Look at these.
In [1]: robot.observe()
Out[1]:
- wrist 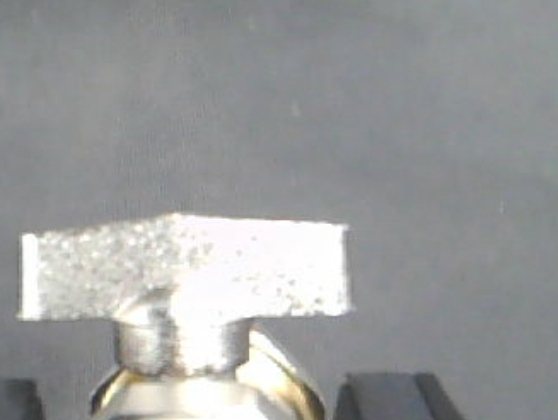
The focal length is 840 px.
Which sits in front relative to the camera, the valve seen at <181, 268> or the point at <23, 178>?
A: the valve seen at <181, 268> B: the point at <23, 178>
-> A
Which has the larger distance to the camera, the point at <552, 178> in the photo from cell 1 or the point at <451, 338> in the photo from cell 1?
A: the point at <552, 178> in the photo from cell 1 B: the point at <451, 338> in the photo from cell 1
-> A
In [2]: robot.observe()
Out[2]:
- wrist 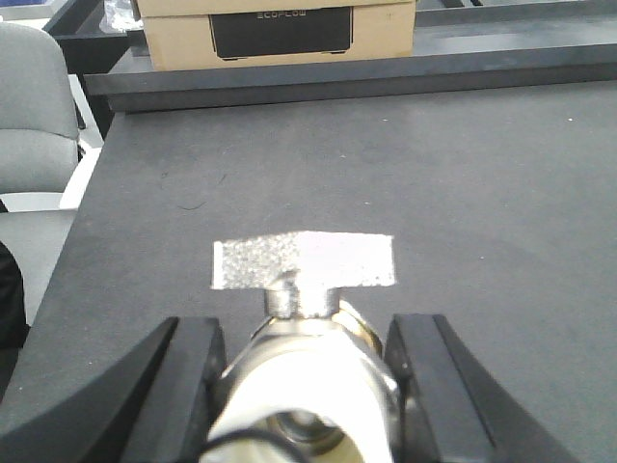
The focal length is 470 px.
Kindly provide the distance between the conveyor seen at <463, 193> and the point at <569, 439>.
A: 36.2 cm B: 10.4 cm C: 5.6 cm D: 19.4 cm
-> A
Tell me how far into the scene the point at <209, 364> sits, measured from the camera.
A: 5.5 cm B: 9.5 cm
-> B
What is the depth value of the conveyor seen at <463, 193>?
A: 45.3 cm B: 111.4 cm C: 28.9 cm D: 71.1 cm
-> D
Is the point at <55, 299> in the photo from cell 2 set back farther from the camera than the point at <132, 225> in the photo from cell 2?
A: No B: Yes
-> A
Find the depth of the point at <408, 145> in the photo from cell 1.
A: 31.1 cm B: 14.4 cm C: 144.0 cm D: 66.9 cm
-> D
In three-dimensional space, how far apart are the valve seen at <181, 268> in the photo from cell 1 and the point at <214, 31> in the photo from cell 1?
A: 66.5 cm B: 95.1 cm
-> A
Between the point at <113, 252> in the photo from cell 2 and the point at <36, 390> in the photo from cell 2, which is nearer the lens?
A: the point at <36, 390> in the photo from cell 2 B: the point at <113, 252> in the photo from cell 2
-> A
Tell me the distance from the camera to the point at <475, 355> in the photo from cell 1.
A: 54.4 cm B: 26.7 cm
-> A
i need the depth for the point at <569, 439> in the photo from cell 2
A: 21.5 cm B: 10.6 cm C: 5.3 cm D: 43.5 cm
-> D
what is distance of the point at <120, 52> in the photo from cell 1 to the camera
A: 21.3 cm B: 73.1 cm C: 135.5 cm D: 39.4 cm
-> B
